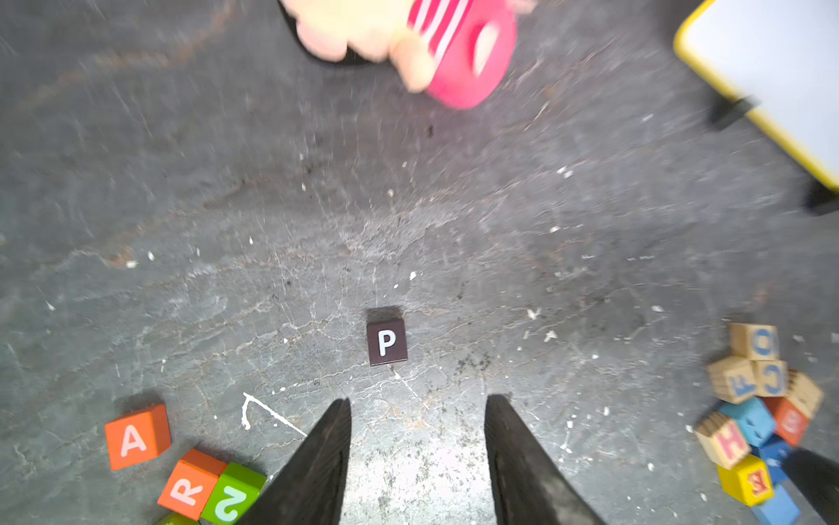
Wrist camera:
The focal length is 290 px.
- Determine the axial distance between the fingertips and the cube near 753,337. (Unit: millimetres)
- Something like 147 millimetres.
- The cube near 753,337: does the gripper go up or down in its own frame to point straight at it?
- It's down in the gripper's frame.
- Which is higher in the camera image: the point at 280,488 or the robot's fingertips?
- In the camera image, the robot's fingertips appear higher than the point at 280,488.
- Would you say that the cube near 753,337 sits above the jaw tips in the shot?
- Yes.
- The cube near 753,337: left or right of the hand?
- That's right.
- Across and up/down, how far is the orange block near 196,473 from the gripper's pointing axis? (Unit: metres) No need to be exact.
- Move 0.15 metres left and 0.13 metres down.
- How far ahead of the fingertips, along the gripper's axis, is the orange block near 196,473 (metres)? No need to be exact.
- Around 0.05 metres forward.
